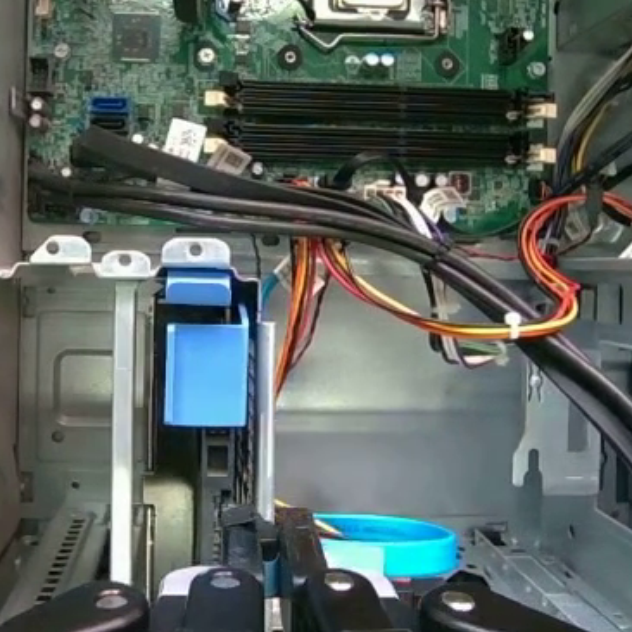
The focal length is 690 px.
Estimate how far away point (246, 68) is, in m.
0.319
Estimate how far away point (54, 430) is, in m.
0.326
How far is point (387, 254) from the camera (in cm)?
33.8
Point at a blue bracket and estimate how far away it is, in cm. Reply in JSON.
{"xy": [206, 354], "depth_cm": 17.6}
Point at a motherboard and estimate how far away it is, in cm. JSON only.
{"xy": [259, 9], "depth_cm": 32.0}
